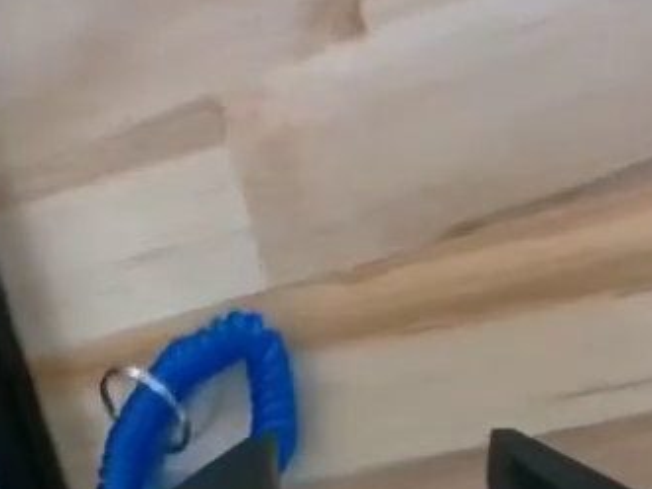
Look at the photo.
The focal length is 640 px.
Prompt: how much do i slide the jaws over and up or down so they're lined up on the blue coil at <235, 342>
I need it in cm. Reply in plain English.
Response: 3.1 centimeters left and 0.7 centimeters up, roughly.

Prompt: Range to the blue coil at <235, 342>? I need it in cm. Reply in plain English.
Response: Around 14.0 centimeters.

